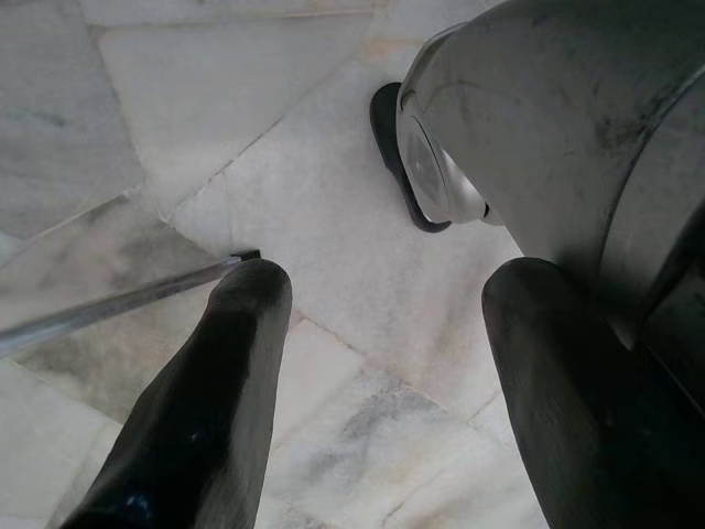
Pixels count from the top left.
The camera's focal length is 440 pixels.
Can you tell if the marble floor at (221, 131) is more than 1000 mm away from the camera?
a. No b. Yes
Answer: a
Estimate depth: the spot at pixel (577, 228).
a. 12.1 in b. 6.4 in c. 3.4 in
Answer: c
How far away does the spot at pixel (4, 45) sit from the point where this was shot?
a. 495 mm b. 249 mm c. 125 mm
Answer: a
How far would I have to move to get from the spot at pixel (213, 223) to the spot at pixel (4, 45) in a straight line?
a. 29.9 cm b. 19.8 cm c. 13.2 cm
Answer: a
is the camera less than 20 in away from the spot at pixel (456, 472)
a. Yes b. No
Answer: b
